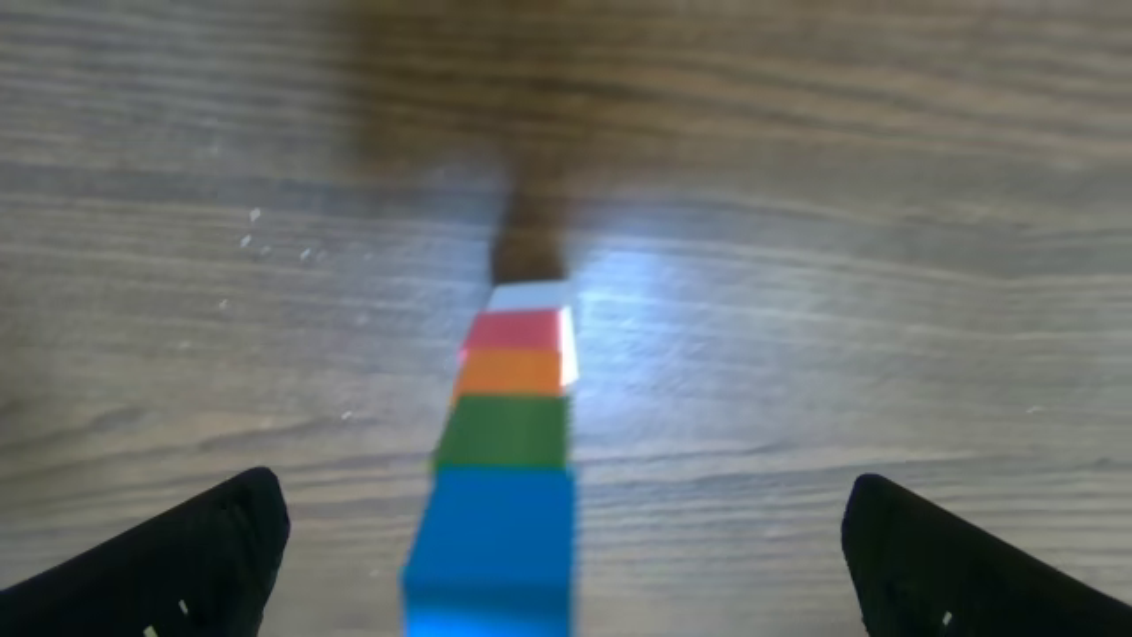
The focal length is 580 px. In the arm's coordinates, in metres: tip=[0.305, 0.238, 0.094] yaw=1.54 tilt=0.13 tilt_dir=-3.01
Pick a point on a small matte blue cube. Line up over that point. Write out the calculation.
Small matte blue cube: pixel (489, 568)
Spot straight below the gripper: (569, 420)
Gap right in the image ≈ -0.013 m
Gap up in the image ≈ -0.009 m
Image right, in the arm's axes = (cos(yaw), sin(yaw)) = (cos(1.54), sin(1.54)) = (0.031, 1.000)
Image up, in the arm's axes = (-sin(yaw), cos(yaw)) = (-1.000, 0.031)
Move = gap right × image right + gap up × image up = -0.013 × (0.031, 1.000) + (-0.009) × (-1.000, 0.031) = (0.009, -0.013) m
Target = tip + move = (0.305, 0.238) + (0.009, -0.013) = (0.314, 0.225) m
Distance to move = √(0.009² + (-0.013)²) = 0.016 m
Lined up before moving (within 0.02 m)? 0.016 < 0.02, so yes
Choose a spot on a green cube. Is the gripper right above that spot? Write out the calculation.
Green cube: pixel (504, 432)
Spot straight below the gripper: (569, 420)
Gap right in the image ≈ -0.014 m
Gap up in the image ≈ -0.002 m
Image right, in the arm's axes = (cos(yaw), sin(yaw)) = (cos(1.54), sin(1.54)) = (0.031, 1.000)
Image up, in the arm's axes = (-sin(yaw), cos(yaw)) = (-1.000, 0.031)
Move = gap right × image right + gap up × image up = -0.014 × (0.031, 1.000) + (-0.002) × (-1.000, 0.031) = (0.002, -0.014) m
Target = tip + move = (0.305, 0.238) + (0.002, -0.014) = (0.307, 0.224) m
Distance to move = √(0.002² + (-0.014)²) = 0.014 m
Lined up (within 0.02 m)? 0.014 < 0.02, so yes
